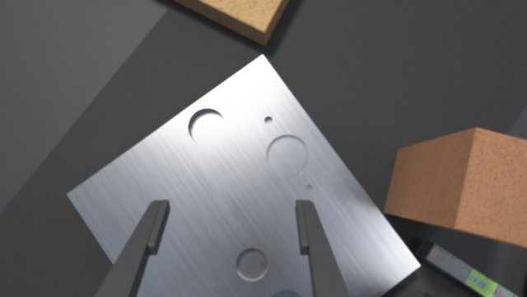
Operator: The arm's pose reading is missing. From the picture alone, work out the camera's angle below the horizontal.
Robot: 84°
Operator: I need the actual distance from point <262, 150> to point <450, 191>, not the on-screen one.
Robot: 4.8 inches
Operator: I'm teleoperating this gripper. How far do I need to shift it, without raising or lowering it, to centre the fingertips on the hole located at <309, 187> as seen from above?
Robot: 1.6 inches
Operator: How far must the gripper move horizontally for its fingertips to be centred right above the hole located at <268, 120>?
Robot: 2.1 inches
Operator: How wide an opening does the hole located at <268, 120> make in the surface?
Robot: 0.2 inches
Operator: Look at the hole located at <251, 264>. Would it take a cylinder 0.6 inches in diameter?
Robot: yes
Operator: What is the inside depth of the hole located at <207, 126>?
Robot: 0.3 inches
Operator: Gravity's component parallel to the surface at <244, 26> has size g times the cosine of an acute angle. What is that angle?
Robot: 1°
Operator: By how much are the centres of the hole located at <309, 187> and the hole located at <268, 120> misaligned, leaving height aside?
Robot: 2.2 inches
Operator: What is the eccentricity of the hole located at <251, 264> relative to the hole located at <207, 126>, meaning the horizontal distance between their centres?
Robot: 4.0 inches
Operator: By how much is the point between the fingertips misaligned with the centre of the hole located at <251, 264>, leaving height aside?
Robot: 1.9 inches
